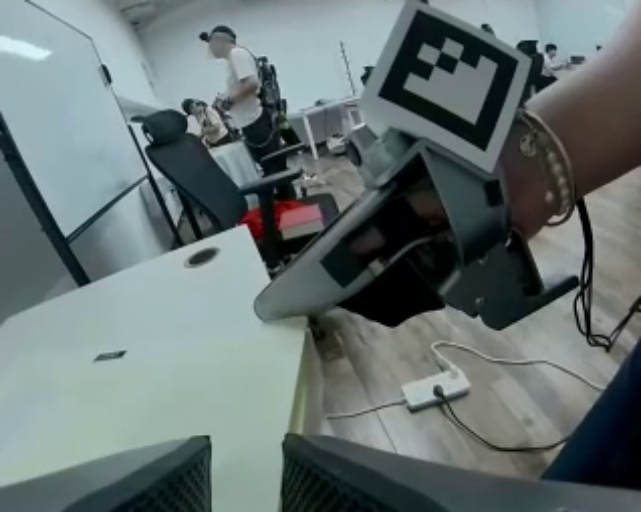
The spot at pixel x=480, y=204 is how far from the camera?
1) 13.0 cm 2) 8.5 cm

1

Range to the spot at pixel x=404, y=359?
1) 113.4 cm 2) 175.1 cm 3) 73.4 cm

1

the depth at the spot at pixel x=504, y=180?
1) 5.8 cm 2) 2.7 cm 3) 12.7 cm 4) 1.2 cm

3

